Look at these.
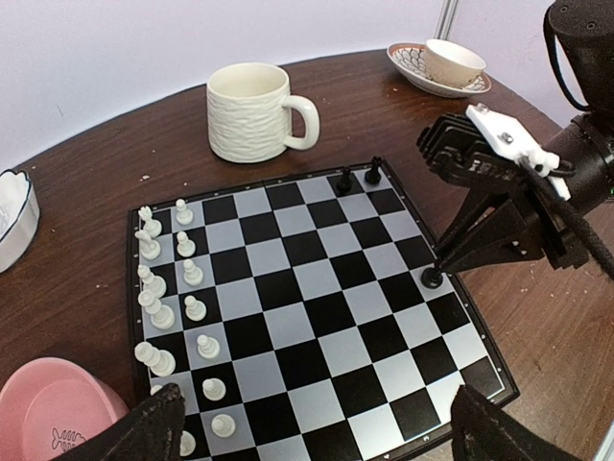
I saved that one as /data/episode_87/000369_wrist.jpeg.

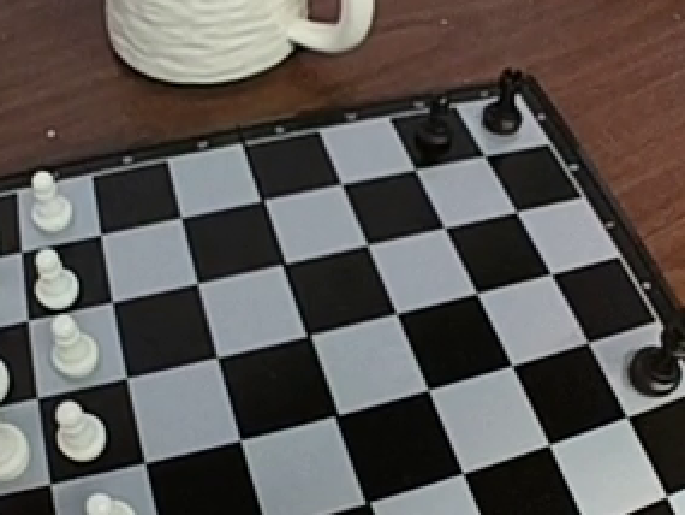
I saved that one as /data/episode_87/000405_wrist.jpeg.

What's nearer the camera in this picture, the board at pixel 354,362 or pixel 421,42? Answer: The board at pixel 354,362.
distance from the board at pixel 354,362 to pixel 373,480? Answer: 4.3 centimetres.
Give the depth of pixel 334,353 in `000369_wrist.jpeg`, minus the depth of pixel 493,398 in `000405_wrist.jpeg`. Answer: -4.4 centimetres.
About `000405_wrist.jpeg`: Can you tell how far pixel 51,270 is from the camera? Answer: 26.6 centimetres.
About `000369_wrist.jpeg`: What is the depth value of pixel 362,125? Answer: 42.1 centimetres.
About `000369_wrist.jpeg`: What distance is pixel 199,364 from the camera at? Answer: 21.0 centimetres.
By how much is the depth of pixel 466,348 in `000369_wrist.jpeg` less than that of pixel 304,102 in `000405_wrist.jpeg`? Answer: 14.1 centimetres.
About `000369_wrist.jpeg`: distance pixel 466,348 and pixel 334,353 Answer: 10.9 centimetres.
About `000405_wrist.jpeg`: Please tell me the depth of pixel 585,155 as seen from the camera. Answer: 34.0 centimetres.
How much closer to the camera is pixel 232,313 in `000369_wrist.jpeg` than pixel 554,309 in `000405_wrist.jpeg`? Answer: 5.5 centimetres.
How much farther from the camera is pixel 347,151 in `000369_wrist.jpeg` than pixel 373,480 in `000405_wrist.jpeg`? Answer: 13.6 centimetres.
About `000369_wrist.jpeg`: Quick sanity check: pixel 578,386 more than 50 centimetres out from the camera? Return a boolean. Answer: False
